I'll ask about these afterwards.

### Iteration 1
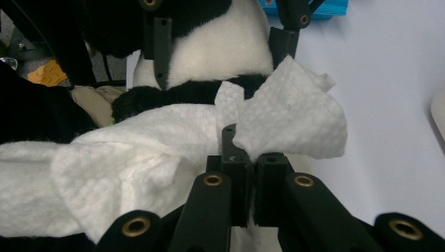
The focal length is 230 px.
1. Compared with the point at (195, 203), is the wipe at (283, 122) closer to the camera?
No.
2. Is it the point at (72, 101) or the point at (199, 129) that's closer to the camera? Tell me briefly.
The point at (199, 129), by the look of it.

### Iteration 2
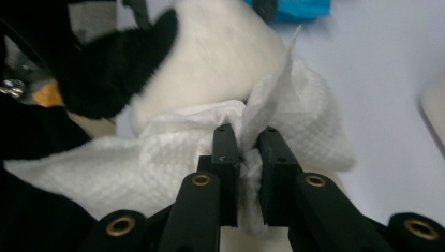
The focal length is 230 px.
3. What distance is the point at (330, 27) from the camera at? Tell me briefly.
Close to 325mm.

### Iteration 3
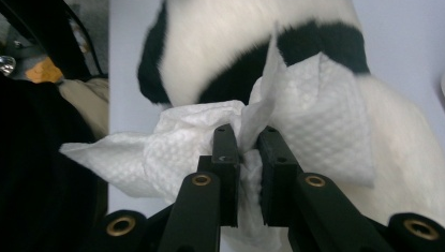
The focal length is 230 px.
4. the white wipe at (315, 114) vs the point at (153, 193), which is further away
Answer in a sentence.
It would be the point at (153, 193).
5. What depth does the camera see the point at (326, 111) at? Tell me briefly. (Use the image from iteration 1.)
86mm from the camera.
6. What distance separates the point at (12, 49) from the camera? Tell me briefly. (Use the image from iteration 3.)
Somewhere near 1140mm.
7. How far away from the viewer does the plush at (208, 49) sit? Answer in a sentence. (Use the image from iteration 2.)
It's 148mm away.
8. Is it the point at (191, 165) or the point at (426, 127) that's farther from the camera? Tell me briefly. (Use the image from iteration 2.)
The point at (426, 127), by depth.
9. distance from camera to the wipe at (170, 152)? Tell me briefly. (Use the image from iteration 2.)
Around 98mm.
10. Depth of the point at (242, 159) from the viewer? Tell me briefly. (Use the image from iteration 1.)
Estimated at 80mm.
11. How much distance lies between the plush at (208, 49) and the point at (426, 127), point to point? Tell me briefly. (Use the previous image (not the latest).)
Straight line: 251mm.
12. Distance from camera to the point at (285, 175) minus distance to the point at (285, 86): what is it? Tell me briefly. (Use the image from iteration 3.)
Close to -20mm.
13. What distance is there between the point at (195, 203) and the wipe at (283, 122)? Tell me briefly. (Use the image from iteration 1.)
Close to 48mm.
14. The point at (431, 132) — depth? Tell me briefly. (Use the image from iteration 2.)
Roughly 244mm.
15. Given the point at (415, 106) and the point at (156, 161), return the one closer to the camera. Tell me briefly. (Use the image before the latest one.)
Should be the point at (156, 161).
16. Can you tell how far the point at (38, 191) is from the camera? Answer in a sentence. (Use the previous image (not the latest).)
It's 268mm away.
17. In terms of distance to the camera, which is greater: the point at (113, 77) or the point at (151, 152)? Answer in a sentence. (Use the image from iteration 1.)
It's the point at (113, 77).
